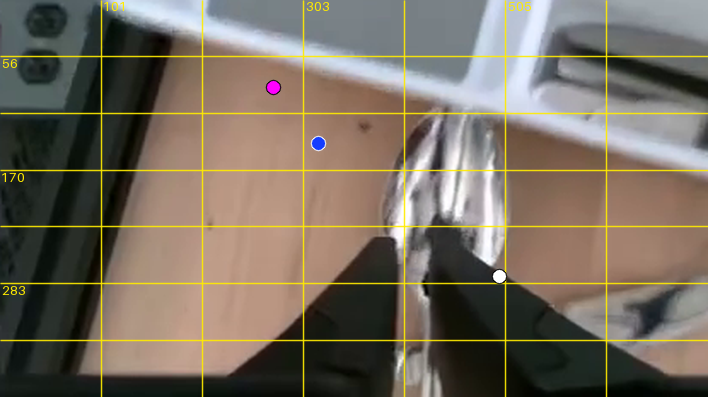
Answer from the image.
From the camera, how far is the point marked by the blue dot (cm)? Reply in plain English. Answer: Measured from the camera, the point marked by the blue dot is 19.0 centimeters away.
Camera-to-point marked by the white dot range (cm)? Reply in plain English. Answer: From the viewpoint of this photo, the point marked by the white dot is 8.4 centimeters away.
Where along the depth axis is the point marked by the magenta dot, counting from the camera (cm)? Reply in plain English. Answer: From the lens, the point marked by the magenta dot is about 19.2 centimeters away.
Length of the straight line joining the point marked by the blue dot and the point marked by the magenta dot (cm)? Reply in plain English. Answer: The real-world distance between the point marked by the blue dot and the point marked by the magenta dot is approximately 2.5 centimeters.
